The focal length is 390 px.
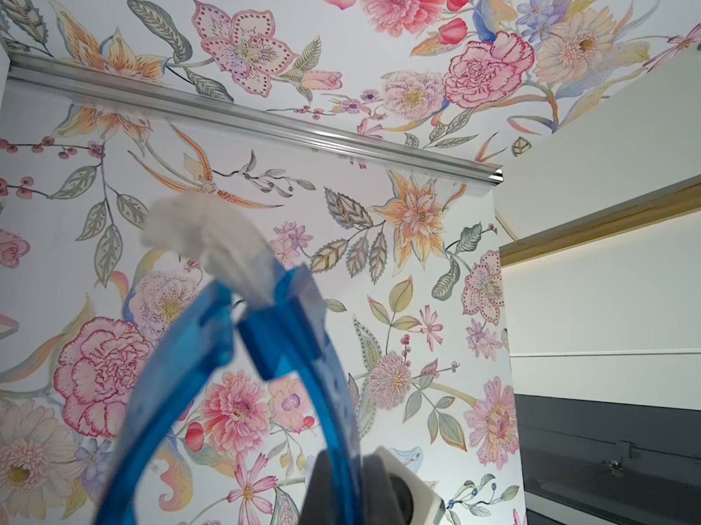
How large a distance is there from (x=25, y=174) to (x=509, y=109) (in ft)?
2.663

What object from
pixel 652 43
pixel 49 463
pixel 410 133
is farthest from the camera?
pixel 410 133

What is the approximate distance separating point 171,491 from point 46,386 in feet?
0.719

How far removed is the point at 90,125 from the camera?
0.633 meters

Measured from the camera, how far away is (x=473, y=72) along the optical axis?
643 millimetres

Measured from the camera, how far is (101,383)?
1.867 feet

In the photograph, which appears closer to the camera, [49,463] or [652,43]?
[49,463]

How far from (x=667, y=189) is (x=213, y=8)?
5.795 feet

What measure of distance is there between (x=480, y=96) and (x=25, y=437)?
2.783 ft

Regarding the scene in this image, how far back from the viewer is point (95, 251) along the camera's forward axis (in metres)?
0.600

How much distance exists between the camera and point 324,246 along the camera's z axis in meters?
0.759

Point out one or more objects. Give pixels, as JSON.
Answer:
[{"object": "blue watch", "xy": [187, 390]}]

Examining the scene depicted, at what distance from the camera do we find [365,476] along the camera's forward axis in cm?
8.4

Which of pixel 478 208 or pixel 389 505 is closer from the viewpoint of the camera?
pixel 389 505

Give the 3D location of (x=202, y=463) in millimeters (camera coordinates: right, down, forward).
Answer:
(-224, 284, 599)

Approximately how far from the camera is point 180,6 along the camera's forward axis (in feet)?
1.724

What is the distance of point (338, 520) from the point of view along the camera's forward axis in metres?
0.068

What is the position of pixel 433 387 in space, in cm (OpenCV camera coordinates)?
(17.0, 23.9, 78.9)
